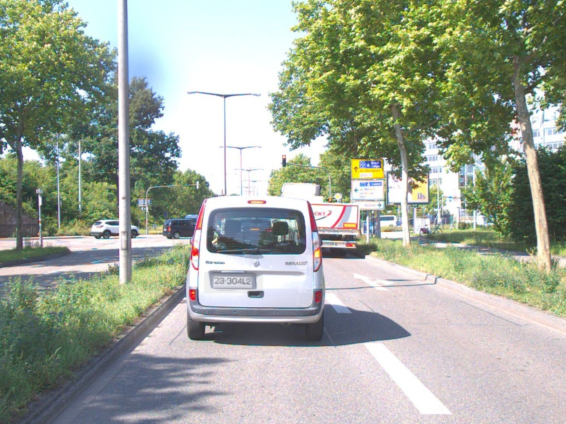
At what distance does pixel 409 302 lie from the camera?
13.4m

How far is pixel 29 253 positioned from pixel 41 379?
27509 mm

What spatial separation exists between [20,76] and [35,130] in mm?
8973

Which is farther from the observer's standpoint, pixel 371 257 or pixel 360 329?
pixel 371 257

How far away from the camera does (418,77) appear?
95.8 ft

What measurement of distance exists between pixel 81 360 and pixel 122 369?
24.3 inches

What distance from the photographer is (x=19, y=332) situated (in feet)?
19.8

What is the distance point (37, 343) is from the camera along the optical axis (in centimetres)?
613

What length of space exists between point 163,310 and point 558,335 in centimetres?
589

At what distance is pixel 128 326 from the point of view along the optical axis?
8794 millimetres

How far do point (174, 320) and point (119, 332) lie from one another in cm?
238

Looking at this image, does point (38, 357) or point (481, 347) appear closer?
point (38, 357)

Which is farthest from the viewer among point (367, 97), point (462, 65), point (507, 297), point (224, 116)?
point (224, 116)

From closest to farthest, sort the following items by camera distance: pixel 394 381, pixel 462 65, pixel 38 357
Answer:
1. pixel 38 357
2. pixel 394 381
3. pixel 462 65

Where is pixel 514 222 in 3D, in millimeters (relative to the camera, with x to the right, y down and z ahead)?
(11888, 509, 35884)

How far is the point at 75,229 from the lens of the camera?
70.2m

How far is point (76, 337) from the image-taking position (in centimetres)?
703

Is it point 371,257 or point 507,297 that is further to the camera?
point 371,257

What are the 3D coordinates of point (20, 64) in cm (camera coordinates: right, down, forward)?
(-1144, -612, 2988)

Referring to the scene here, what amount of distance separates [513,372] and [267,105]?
37213 millimetres

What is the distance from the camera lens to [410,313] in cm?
1168

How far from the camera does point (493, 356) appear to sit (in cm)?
813

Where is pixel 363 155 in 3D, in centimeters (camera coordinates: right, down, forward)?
(516, -347, 4483)
